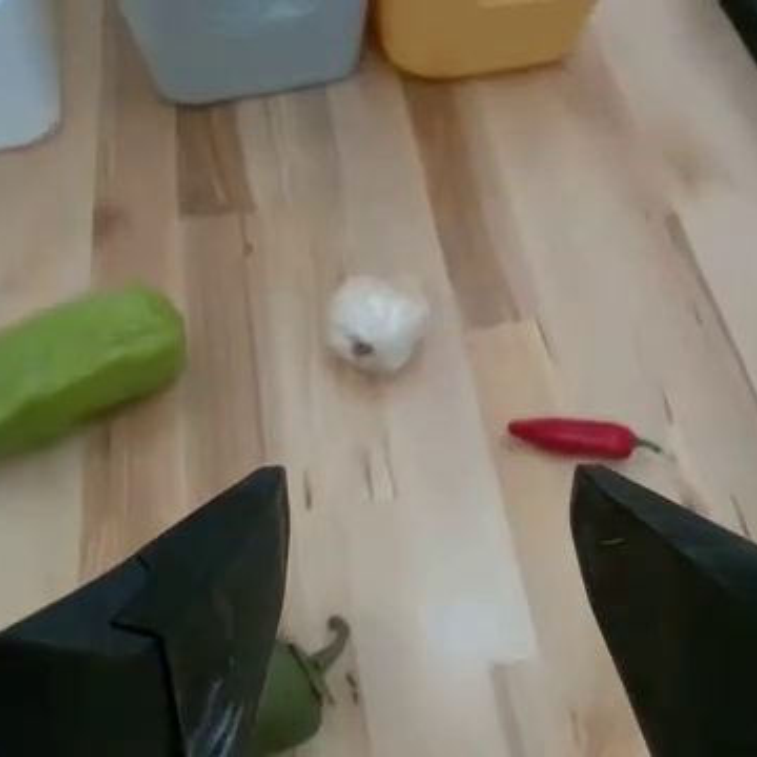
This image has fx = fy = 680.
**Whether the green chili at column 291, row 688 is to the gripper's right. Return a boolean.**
false

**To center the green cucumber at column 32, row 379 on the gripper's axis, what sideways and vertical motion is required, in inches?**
To line the gripper up with the green cucumber at column 32, row 379 in its own frame, it should move 5.5 inches left and 1.4 inches down.

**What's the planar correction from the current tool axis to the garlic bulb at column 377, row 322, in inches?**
The sideways and vertical offset from the gripper's axis to the garlic bulb at column 377, row 322 is 0.3 inches left and 0.8 inches down.

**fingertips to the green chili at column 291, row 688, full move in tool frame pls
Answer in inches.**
Measured from the fingertips in the tool frame, the green chili at column 291, row 688 lies 1.4 inches left, 4.7 inches down and 3.1 inches forward.

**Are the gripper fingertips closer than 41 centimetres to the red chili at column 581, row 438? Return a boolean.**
true

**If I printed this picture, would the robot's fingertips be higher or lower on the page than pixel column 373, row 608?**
In the picture, the robot's fingertips appear higher than pixel column 373, row 608.

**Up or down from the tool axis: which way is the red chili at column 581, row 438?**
For pointing at the red chili at column 581, row 438, the required vertical shift in the gripper's own frame is down.

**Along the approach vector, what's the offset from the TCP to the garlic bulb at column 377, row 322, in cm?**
The garlic bulb at column 377, row 322: 17.9 centimetres.

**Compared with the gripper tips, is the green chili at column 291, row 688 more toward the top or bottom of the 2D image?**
The green chili at column 291, row 688 is nearer the bottom of the 2D image than the gripper tips.

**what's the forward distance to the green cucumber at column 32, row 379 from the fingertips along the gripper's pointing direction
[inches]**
The green cucumber at column 32, row 379: 5.8 inches.

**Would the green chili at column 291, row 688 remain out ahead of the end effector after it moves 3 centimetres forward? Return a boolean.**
true

